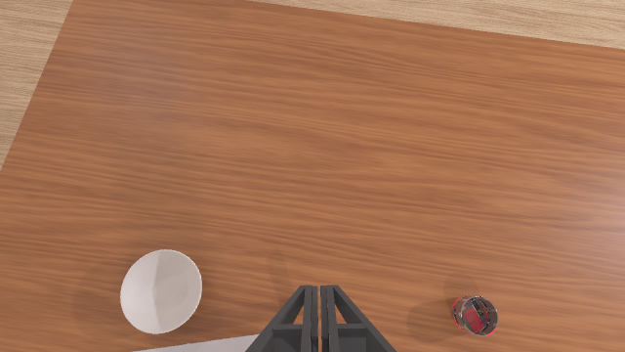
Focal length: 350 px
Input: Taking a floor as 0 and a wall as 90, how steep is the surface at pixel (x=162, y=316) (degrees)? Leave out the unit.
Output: 36
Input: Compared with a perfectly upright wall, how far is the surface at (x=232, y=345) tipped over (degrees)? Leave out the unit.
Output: 90
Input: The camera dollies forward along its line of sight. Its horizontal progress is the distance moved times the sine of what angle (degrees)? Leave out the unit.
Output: 17
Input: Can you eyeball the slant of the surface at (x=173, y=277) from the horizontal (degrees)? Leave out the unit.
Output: 1
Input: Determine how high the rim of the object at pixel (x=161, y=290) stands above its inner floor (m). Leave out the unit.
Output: 0.028
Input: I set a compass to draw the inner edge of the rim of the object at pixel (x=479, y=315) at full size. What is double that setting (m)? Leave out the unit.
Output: 0.040
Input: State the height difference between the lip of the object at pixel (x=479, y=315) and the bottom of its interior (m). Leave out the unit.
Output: 0.025
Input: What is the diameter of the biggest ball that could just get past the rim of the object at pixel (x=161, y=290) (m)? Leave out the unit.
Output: 0.089
